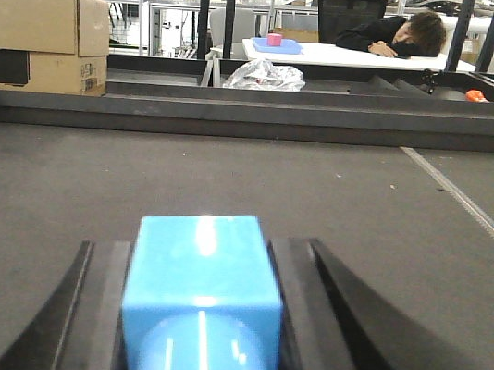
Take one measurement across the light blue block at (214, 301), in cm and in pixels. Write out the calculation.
Real size ≈ 2.9 cm
Opposite edges: (122, 301), (281, 301)
Size in the image = 281 − 122 = 159 px
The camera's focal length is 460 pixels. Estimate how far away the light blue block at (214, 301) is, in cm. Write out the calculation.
Depth = focal length × real size / size in the image = 460 × 2.9 / 159 = 8.4 cm
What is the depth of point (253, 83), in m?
1.614
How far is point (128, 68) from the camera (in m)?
1.813
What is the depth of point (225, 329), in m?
0.080
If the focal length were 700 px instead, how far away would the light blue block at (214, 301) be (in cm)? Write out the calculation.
Depth = focal length × real size / size in the image = 700 × 2.9 / 159 = 12.8 cm
